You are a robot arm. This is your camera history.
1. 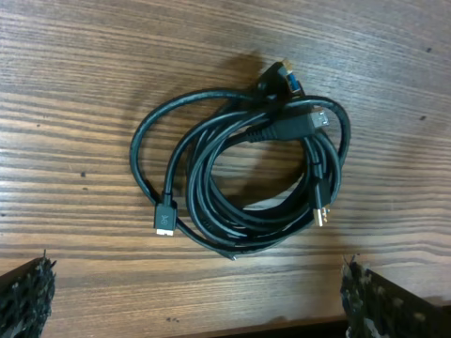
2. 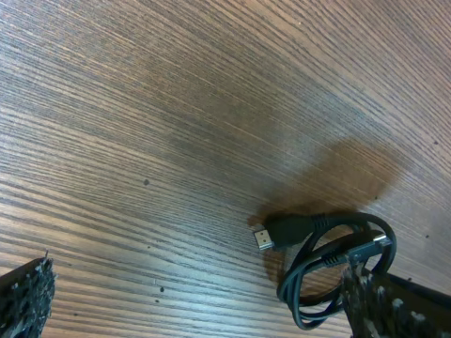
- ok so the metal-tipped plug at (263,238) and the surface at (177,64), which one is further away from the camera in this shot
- The metal-tipped plug at (263,238).
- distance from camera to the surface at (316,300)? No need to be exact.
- 27 centimetres.
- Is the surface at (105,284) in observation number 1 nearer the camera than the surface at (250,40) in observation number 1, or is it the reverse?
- The surface at (250,40) in observation number 1.
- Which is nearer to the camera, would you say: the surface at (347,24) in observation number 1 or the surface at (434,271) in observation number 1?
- The surface at (347,24) in observation number 1.
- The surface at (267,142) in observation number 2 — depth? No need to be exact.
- 19 centimetres.
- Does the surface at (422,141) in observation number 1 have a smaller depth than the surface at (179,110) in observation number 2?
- No.
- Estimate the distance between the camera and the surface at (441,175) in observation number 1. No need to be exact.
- 30 centimetres.
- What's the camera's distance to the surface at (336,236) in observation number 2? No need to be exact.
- 25 centimetres.
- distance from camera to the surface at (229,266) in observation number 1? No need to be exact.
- 27 centimetres.
